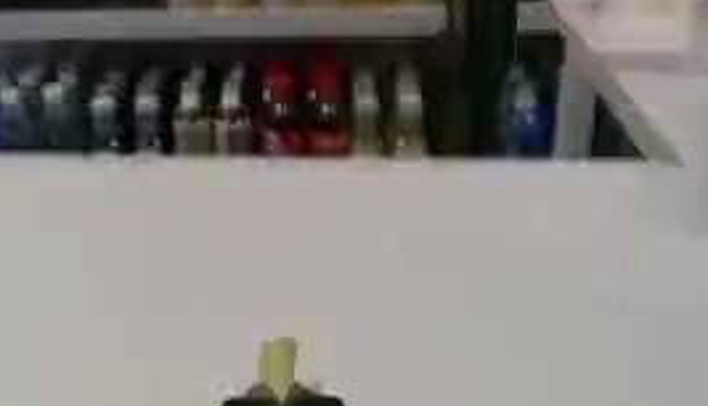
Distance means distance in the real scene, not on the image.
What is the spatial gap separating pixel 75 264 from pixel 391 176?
24.5 centimetres

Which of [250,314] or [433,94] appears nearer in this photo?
[250,314]

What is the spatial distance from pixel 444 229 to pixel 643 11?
0.589 meters

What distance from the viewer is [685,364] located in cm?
46.3

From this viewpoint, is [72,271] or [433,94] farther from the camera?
[433,94]

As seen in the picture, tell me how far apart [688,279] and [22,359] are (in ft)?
1.258

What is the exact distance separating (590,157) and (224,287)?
0.853 metres

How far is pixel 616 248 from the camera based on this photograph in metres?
0.569

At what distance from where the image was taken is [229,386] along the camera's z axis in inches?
17.17

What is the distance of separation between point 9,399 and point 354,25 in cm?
99.8

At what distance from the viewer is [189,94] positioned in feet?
4.675

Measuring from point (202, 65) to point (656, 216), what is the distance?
3.491ft

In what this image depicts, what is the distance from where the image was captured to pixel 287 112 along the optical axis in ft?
4.559

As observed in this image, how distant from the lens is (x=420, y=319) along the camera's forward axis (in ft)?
1.615

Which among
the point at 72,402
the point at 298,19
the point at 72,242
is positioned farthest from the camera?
the point at 298,19

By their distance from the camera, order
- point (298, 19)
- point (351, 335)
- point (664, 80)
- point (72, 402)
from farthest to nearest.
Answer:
point (298, 19) → point (664, 80) → point (351, 335) → point (72, 402)

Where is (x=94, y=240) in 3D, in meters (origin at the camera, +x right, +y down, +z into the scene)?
(-0.173, 0.025, 0.568)

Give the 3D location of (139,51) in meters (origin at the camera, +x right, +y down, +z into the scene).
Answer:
(-0.389, -0.271, 1.556)

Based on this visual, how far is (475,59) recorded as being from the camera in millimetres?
1286

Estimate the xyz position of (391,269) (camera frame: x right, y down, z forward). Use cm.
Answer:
(2.1, 4.1, 54.3)

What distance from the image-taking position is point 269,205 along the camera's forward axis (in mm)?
615

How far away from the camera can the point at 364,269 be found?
1.778 ft

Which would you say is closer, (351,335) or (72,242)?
(351,335)
